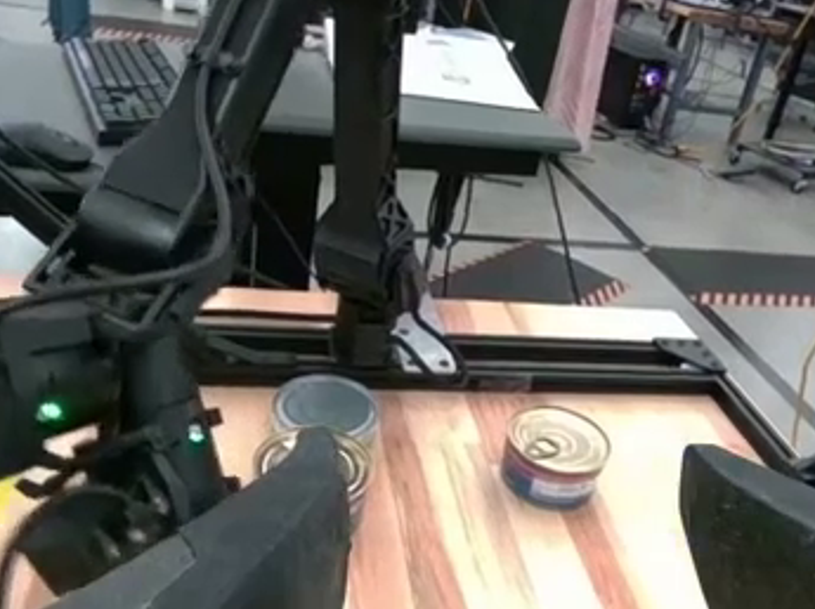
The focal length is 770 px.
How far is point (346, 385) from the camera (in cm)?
64.5
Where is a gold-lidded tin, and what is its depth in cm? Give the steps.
Position in the image: (556, 449)
Edge pixels: (509, 436), (597, 477)
Size in the image = √((597 − 509)² + (477 − 436)²) = 97 px
Physical size ≈ 7.6 cm
Depth = focal length × physical size ÷ size in the image = 770 × 7.6 ÷ 97 = 60.3 cm
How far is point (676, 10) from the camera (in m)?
4.748
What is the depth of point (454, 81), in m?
1.145
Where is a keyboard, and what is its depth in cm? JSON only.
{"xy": [121, 67], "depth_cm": 111.2}
